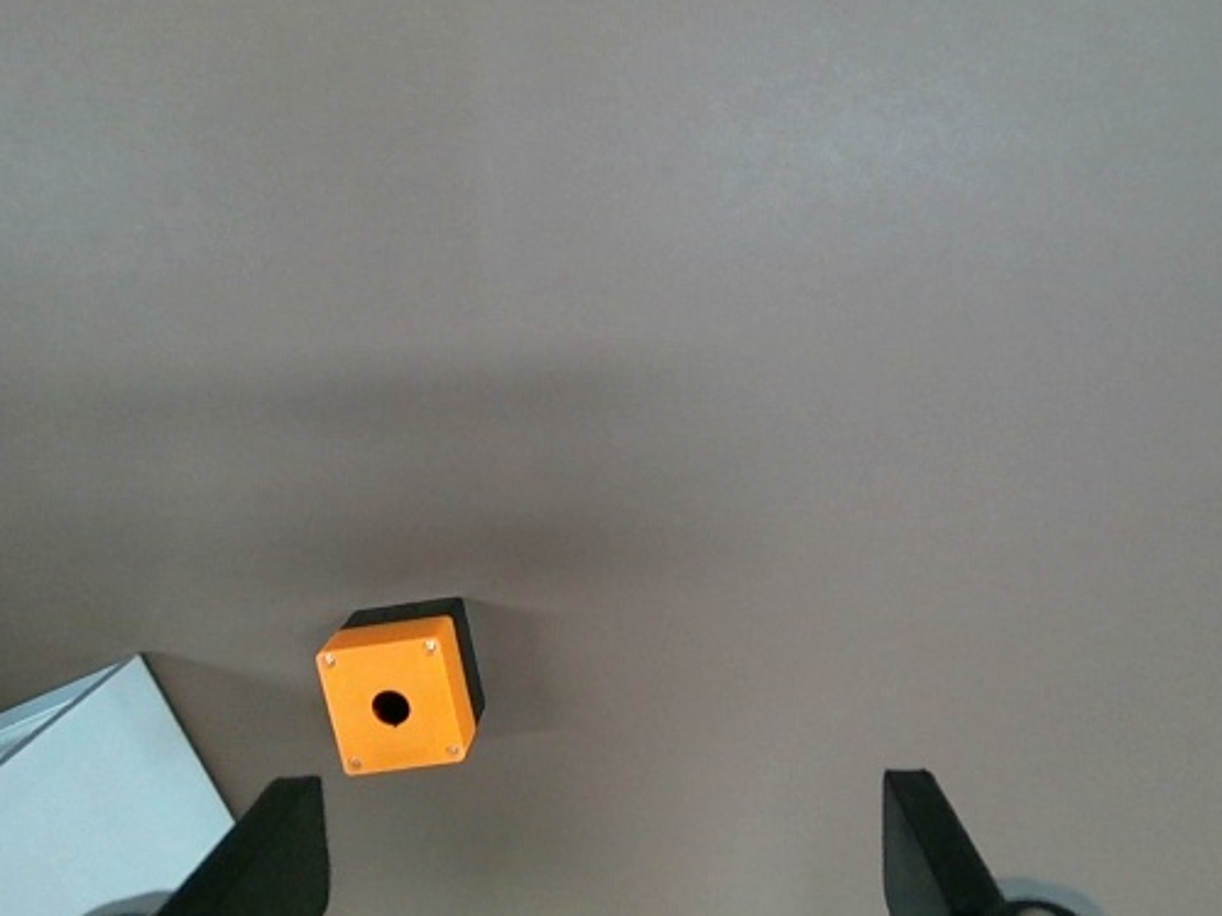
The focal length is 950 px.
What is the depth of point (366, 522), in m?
0.58
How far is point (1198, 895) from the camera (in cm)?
62.3
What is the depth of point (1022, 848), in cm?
61.8
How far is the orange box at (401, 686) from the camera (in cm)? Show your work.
Physical span ≈ 9.2 cm
Edges: (385, 608), (417, 764)
Apparent span = √((417 - 385)² + (764 - 608)²) = 159 px
Depth = focal length · physical span / apparent span = 950 · 9.2 / 159 = 55.0 cm
